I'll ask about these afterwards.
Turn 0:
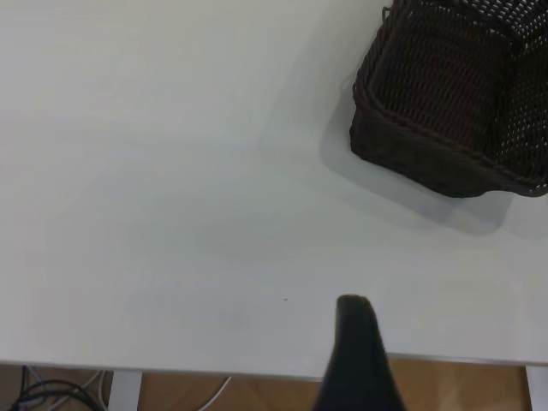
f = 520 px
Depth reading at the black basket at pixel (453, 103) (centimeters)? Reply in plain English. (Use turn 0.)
It's 56.0 cm away.
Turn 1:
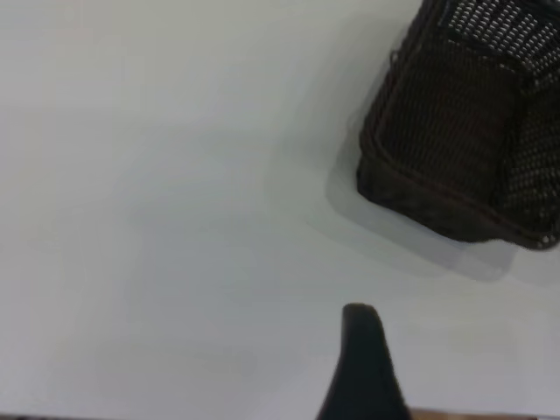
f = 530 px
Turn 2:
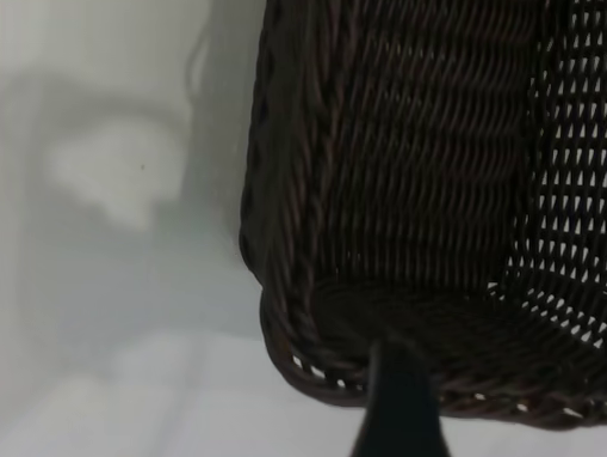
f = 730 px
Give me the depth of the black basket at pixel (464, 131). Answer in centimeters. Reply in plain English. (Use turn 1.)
I'd say 57.1 cm.
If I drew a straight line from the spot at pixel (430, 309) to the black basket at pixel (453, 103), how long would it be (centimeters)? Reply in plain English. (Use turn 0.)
Roughly 22.1 cm in a straight line.
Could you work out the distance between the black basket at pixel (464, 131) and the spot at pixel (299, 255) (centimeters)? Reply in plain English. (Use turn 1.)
Roughly 22.3 cm.
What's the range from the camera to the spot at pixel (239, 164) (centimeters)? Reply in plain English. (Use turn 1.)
Roughly 55.0 cm from the viewpoint.
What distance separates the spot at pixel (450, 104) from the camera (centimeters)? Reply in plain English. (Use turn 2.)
33.8 cm or so.
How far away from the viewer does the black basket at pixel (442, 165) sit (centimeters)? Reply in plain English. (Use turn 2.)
It's 34.3 cm away.
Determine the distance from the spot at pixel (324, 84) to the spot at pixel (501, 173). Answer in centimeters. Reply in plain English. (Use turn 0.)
Estimated: 22.7 cm.
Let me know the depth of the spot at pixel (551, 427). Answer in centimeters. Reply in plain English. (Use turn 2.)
About 27.8 cm.
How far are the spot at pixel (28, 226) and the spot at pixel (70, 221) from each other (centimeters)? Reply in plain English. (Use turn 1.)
3.6 cm or so.
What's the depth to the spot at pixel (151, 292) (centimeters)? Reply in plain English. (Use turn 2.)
That's 32.5 cm.
